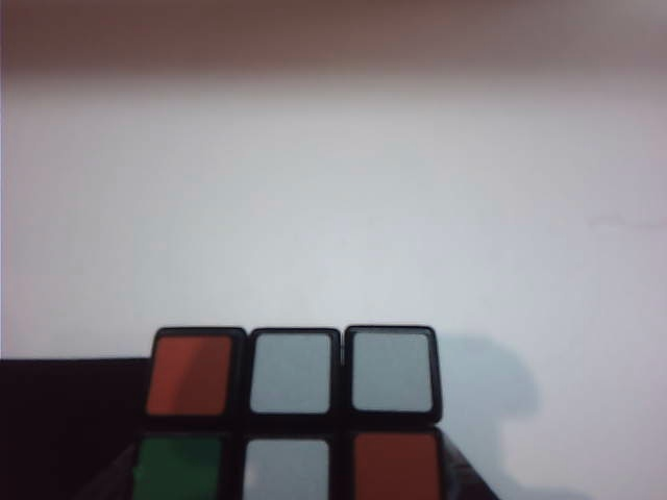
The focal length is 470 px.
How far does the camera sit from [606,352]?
0.582ft

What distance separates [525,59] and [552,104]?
0.03 metres

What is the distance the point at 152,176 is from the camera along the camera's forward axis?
231mm

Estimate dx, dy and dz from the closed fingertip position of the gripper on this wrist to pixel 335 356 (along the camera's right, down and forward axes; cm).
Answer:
(0.8, -1.5, 0.2)

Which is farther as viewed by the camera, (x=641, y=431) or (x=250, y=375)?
(x=641, y=431)

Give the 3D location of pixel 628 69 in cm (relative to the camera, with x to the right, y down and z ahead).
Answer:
(14.7, -9.1, 24.2)

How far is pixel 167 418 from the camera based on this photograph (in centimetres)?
9.1

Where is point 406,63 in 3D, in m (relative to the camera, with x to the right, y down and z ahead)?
(0.036, -0.100, 0.255)

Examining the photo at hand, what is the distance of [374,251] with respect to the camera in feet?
0.67

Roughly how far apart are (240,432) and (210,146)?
0.18 metres

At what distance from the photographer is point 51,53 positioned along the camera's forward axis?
27.9 centimetres

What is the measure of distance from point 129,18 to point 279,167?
0.15 metres

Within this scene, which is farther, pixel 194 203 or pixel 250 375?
pixel 194 203

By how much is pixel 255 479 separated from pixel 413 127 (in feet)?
0.61

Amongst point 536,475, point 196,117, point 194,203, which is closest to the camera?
point 536,475

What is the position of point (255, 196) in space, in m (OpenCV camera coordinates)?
(-0.039, -0.024, 0.221)

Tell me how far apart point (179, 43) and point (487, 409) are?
0.25m

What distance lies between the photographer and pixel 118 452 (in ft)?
0.56

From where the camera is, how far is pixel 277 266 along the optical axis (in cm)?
20.4

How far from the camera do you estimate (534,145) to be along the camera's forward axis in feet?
0.73

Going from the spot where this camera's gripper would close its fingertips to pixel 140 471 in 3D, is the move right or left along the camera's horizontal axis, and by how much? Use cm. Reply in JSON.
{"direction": "left", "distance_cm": 2.7}

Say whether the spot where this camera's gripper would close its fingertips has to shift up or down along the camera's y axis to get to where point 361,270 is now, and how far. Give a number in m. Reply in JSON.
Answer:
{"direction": "up", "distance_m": 0.028}

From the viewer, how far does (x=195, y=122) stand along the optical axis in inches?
9.66

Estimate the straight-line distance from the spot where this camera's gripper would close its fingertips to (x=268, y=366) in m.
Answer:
0.01

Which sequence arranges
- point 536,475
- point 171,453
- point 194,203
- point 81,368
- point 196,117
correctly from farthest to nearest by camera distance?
point 196,117
point 194,203
point 81,368
point 536,475
point 171,453

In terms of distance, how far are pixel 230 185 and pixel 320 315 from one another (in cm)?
7.9

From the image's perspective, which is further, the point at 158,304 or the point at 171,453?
the point at 158,304
